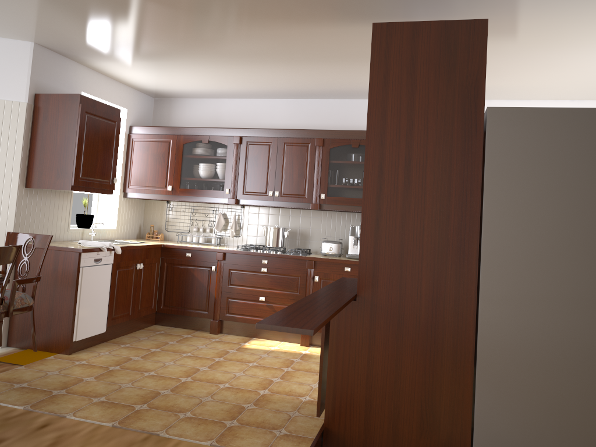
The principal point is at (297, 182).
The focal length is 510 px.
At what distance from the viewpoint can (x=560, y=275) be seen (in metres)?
2.34

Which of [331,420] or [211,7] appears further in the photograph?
[211,7]

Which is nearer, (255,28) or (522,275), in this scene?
(522,275)

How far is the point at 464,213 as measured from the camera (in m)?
2.47

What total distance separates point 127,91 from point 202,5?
101 inches

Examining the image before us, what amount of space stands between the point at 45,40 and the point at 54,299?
2.06m

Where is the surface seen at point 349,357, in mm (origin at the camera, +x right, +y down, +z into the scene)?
(255, 867, 2545)

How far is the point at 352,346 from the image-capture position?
8.35 feet

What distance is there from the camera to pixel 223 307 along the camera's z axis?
16.3 feet

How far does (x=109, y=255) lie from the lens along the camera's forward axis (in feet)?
14.2

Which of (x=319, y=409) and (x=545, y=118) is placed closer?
(x=545, y=118)

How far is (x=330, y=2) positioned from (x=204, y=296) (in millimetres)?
3146

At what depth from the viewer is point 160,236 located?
223 inches

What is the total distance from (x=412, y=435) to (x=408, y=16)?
2.35 m

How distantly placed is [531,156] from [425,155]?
0.48m

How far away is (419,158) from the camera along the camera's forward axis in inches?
100

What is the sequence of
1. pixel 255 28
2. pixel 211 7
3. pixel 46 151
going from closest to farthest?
pixel 211 7
pixel 255 28
pixel 46 151

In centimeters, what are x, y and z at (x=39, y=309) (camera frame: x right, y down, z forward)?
(-202, 100, 402)

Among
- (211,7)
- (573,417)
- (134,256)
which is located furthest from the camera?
(134,256)

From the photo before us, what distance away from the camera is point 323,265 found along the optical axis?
4745 mm

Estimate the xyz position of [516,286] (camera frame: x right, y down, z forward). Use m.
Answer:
(1.01, 0.48, 2.38)

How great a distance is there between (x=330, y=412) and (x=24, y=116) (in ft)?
10.8

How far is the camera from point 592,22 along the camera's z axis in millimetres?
3093
